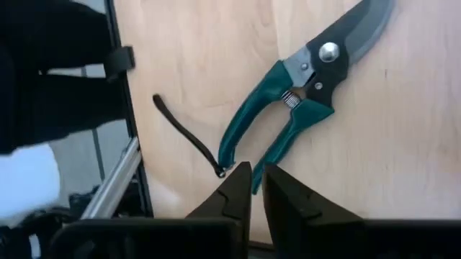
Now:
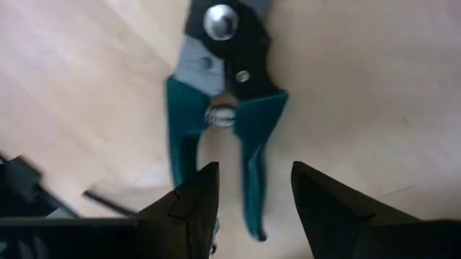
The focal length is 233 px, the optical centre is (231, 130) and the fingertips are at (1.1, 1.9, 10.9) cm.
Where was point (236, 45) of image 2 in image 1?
[327, 68]
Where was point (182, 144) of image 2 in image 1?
[255, 104]
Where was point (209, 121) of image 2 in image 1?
[283, 98]
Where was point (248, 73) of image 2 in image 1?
[321, 86]
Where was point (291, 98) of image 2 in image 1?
[334, 113]
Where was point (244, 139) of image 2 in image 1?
[293, 120]
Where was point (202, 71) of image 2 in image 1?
[299, 69]
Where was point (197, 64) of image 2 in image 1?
[299, 64]
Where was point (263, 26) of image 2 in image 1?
[347, 68]
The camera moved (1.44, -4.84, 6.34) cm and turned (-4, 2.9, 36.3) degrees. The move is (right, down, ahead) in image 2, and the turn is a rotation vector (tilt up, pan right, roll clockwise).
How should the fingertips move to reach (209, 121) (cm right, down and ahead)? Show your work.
Same point in image 1: (283, 98)
Lens distortion: small
Without the rotation = (283, 98) rotated by (4, -2.9, -36.3) degrees = (238, 61)
Disparity in y = 61 - 121 = -60 px
Pixels from centre = 61 - 130 = -69 px
Depth = (focal length * move down - pixels from centre * move ahead) / disparity = (233 * (-4.84) - (-69) * 6.34) / (-60) = (-1127.72 - (-437.46)) / (-60) = -690.26 / (-60) = 11.5 cm
Right of the camera = (x - centre x) * depth / focal length = (209 - 231) * 11.5 / 233 = -1.1 cm
Down from the camera = (y - centre y) * depth / focal length = (121 - 130) * 11.5 / 233 = -0.4 cm
Offset = (right, down, depth) - fingertips = (-1.1, -0.4, 11.5) - (1.1, 1.9, 10.9) = (-2.2, -2.3, 0.6) cm
Would closing now pinch that exact spot? no
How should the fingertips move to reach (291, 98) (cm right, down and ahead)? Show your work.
Same point in image 1: (334, 113)
Lens distortion: small
Without the rotation = (334, 113) rotated by (4, -2.9, -36.3) degrees = (288, 44)
Disparity in y = 44 - 98 = -54 px
Pixels from centre = 44 - 130 = -86 px
Depth = (focal length * move down - pixels from centre * move ahead) / disparity = (233 * (-4.84) - (-86) * 6.34) / (-54) = (-1127.72 - (-545.24)) / (-54) = -582.48 / (-54) = 10.8 cm
Right of the camera = (x - centre x) * depth / focal length = (291 - 231) * 10.8 / 233 = 2.8 cm
Down from the camera = (y - centre y) * depth / focal length = (98 - 130) * 10.8 / 233 = -1.5 cm
Offset = (right, down, depth) - fingertips = (2.8, -1.5, 10.8) - (1.1, 1.9, 10.9) = (1.7, -3.4, -0.1) cm
Would closing now pinch that exact spot? no
